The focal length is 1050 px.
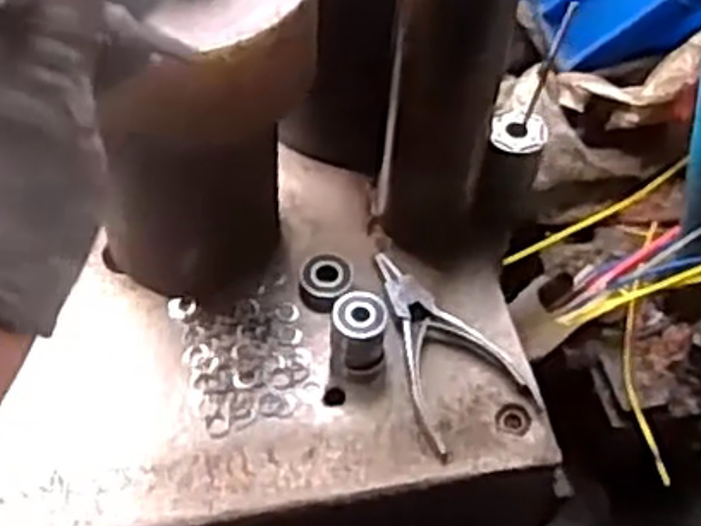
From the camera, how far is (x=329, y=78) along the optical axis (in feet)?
2.315

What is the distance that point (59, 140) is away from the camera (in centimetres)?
35.3

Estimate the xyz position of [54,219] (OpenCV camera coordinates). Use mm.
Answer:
(-103, -15, 359)

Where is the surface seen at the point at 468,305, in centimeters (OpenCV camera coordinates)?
(7.4, 2.6, 67.7)

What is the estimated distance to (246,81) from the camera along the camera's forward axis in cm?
51.0

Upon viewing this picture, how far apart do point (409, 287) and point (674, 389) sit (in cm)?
21.4

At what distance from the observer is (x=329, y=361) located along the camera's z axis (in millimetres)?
639

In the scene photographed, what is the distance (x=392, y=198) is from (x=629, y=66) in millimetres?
294

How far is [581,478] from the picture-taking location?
767 mm

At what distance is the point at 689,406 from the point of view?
0.730 m

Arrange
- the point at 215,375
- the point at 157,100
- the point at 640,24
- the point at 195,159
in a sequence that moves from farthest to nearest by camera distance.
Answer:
the point at 640,24
the point at 215,375
the point at 195,159
the point at 157,100

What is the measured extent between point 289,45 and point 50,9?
165 millimetres

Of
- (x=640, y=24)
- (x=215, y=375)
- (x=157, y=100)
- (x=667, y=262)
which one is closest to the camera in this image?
(x=157, y=100)

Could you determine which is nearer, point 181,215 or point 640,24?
point 181,215

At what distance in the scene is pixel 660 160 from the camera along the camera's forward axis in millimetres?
854

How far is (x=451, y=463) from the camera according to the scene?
60.3 cm

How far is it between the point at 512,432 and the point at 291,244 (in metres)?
0.184

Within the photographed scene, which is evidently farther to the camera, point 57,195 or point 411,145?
point 411,145

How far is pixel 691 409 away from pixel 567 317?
0.329 ft

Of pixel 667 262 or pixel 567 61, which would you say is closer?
pixel 667 262

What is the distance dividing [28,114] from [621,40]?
60.8 centimetres

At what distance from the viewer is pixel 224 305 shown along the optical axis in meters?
0.652

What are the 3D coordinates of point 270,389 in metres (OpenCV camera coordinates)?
(-0.047, 0.074, 0.624)
